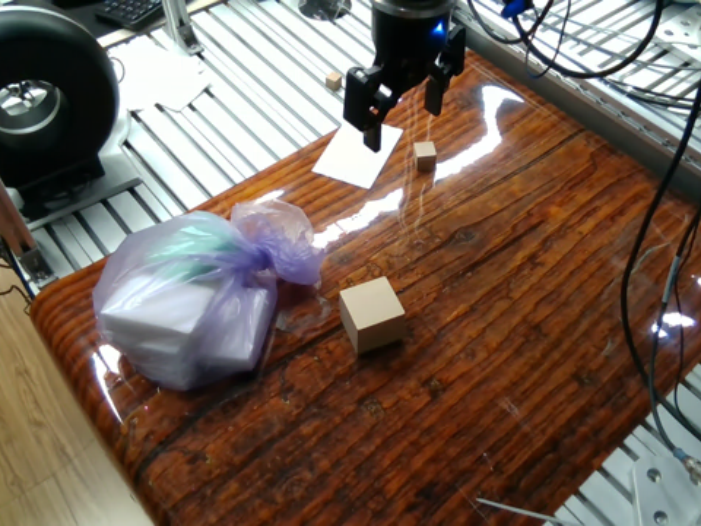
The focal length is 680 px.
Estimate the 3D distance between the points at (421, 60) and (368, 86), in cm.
7.0
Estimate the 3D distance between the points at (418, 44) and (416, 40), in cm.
0.5
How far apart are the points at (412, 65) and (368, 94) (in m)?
0.058
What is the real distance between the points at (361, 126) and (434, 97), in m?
0.118
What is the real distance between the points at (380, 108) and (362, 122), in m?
0.024
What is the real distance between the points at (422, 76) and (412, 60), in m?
0.031
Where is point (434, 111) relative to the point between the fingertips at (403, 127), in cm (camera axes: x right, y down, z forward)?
3.5, -2.1, 1.5
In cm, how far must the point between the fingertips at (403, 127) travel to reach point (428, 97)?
4.6
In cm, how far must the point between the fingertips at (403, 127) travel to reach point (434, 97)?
4.8
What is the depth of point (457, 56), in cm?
70.6
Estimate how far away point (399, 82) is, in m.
0.661
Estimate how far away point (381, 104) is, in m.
0.672
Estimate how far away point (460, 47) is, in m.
0.699
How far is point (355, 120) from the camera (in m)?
0.669
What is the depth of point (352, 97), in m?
0.654
